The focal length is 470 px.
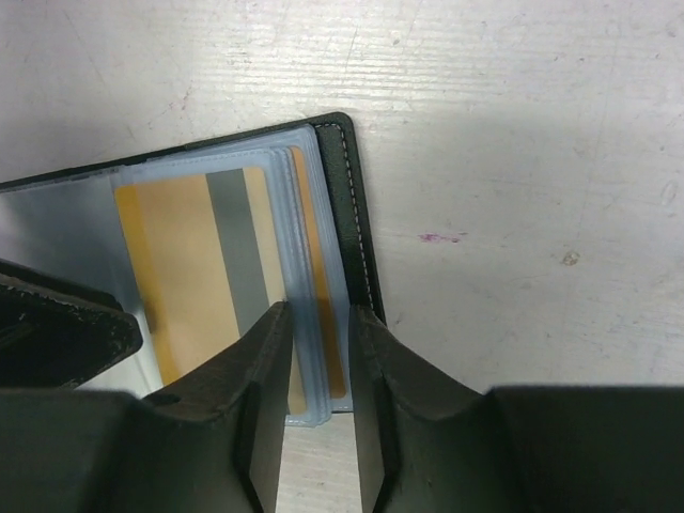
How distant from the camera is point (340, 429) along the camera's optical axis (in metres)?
0.177

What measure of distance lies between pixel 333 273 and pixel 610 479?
4.81 inches

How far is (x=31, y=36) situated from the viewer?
0.158m

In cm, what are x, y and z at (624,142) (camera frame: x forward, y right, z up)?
(13.7, 8.3, 3.3)

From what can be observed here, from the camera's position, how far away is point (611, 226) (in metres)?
0.144

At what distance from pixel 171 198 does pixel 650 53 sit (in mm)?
147

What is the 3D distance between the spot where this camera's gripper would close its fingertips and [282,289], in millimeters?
14

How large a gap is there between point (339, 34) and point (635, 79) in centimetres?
8.7

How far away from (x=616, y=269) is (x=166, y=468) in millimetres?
148

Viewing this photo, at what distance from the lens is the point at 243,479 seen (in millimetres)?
62

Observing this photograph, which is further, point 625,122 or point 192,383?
point 625,122

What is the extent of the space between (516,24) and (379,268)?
0.084 metres

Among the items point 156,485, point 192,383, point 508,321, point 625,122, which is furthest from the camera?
point 508,321

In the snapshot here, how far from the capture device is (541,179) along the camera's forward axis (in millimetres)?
144

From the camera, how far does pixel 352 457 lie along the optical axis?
7.07 inches

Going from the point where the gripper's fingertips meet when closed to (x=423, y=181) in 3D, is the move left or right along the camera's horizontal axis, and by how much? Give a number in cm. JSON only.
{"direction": "right", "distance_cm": 3.3}

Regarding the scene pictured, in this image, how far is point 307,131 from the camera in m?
0.143

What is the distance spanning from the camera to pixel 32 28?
157 mm

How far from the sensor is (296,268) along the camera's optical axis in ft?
0.483

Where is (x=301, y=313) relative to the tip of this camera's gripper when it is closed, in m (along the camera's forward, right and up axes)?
(0.001, -0.006, -0.001)

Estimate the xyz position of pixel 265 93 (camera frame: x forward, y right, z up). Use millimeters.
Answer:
(150, -25, 53)

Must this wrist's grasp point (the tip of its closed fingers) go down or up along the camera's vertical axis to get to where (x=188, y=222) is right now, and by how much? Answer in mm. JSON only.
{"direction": "up", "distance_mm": 29}

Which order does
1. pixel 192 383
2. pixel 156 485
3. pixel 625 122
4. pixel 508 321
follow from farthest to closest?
pixel 508 321, pixel 625 122, pixel 192 383, pixel 156 485

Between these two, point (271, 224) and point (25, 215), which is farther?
point (25, 215)

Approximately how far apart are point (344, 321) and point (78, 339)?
83mm

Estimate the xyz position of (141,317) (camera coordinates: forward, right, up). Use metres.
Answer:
(0.165, -0.072, -0.022)
